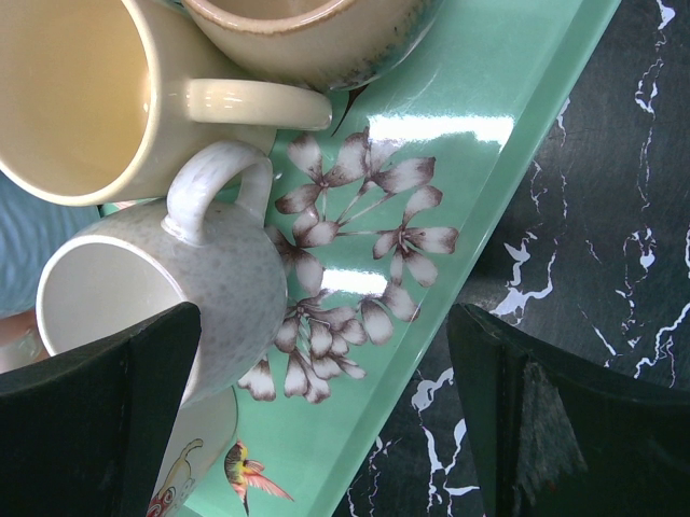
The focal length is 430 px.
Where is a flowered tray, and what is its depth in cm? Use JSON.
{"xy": [391, 199], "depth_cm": 21.5}
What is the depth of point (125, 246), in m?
0.153
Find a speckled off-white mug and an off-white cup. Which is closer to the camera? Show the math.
Speckled off-white mug: at (159, 253), depth ≈ 15.4 cm
Off-white cup: at (115, 88), depth ≈ 20.4 cm
Comparison: 15.4 < 20.4
Answer: speckled off-white mug
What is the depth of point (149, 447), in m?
0.108
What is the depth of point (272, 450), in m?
0.270
